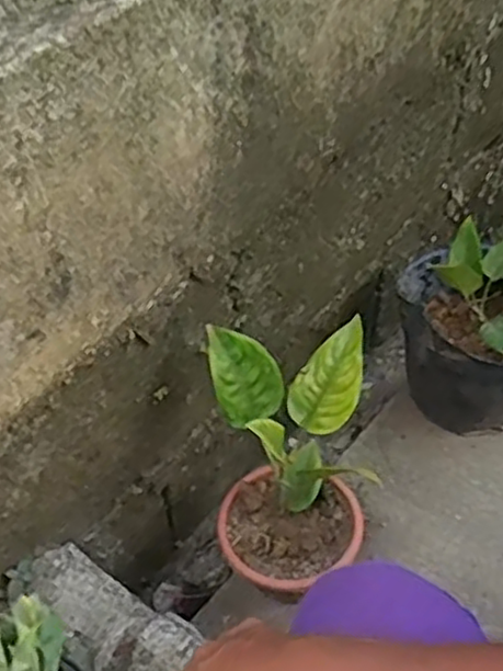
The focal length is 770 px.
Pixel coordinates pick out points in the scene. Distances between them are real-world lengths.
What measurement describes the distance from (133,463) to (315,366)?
7.95 inches

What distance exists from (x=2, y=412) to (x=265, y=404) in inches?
9.40

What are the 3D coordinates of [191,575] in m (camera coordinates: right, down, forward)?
(-0.072, 0.286, 0.889)

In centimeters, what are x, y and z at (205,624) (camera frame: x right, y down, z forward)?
(-5.1, 31.8, 81.2)

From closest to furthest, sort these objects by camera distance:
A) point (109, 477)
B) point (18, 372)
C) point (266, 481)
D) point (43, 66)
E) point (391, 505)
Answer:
point (43, 66)
point (18, 372)
point (109, 477)
point (266, 481)
point (391, 505)

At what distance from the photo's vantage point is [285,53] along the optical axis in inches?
24.02

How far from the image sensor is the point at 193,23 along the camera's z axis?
0.527 meters

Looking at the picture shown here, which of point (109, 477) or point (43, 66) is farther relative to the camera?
point (109, 477)

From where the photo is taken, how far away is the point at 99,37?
0.478 m

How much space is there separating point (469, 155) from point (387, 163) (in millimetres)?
233

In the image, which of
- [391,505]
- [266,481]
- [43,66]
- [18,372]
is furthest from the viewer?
[391,505]

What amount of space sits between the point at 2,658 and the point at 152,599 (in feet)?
1.354

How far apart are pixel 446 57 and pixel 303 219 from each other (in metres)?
0.232

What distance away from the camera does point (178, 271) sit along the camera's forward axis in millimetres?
634

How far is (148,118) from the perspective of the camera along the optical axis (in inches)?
20.97

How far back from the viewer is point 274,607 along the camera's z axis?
2.693 ft

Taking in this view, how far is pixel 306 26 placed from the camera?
0.614 m

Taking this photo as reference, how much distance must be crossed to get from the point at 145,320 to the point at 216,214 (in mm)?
103

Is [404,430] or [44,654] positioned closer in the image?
[44,654]

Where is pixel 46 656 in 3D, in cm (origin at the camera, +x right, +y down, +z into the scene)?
(-13.9, 21.7, 50.2)

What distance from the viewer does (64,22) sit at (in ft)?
1.546

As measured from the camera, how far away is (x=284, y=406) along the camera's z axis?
695 millimetres
